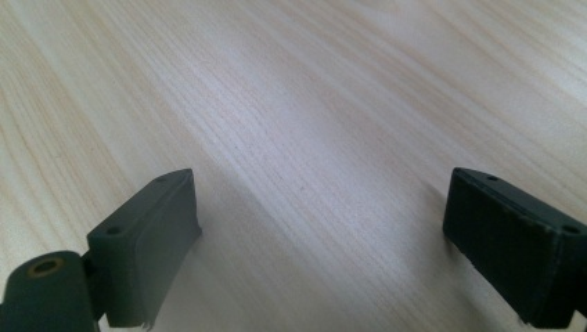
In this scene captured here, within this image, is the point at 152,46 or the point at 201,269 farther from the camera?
the point at 152,46

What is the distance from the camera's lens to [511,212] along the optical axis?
0.211ft

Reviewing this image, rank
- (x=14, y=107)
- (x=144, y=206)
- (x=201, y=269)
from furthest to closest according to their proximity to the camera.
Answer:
(x=14, y=107)
(x=201, y=269)
(x=144, y=206)

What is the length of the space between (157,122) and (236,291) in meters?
0.070

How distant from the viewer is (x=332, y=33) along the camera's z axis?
0.430 ft

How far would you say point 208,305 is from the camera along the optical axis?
9.4 cm

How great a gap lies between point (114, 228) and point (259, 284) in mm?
51

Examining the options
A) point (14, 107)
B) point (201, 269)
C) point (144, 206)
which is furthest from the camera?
point (14, 107)

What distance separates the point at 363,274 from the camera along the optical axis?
0.096 metres

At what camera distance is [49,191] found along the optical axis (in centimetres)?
10.8

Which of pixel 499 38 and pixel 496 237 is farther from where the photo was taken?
pixel 499 38

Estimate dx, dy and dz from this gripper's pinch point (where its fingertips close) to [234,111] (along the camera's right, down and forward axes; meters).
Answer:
(-0.032, -0.028, 0.006)

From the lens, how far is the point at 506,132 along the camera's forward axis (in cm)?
11.3

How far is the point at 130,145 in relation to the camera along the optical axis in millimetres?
114

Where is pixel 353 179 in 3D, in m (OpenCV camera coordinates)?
(0.022, 0.005, 0.107)

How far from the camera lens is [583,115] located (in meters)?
0.114

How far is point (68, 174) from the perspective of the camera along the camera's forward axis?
0.362ft

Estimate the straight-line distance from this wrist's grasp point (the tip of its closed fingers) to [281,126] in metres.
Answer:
0.025

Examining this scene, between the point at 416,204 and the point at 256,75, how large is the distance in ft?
0.260

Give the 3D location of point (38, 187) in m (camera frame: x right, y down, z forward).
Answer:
(-0.093, 0.008, 0.109)

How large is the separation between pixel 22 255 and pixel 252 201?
0.079 m

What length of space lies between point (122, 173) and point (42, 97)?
0.053 metres

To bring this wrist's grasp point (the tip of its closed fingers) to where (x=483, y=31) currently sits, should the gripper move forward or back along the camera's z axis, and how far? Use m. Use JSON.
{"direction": "forward", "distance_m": 0.018}

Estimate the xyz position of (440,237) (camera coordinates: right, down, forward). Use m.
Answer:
(0.049, 0.024, 0.099)

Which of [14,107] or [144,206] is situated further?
[14,107]

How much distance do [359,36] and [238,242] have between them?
99 millimetres

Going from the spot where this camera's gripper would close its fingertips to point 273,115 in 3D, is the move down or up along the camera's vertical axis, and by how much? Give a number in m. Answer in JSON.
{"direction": "up", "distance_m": 0.026}
